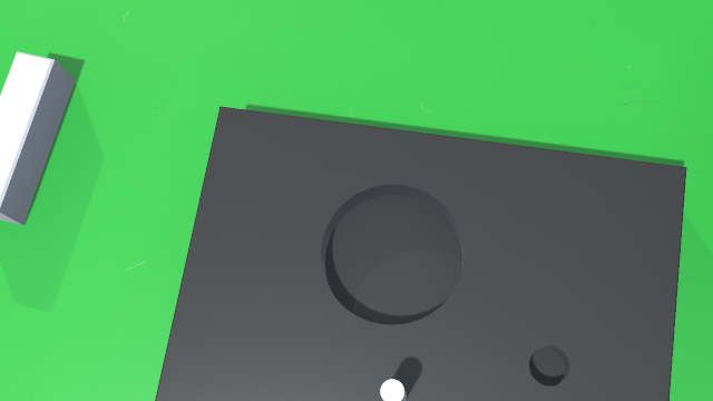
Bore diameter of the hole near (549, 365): 1.1 centimetres
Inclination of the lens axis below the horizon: 74°
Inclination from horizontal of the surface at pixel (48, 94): 89°
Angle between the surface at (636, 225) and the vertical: 90°
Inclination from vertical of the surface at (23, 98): 90°
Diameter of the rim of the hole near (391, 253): 4.3 centimetres
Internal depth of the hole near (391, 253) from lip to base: 1.1 centimetres
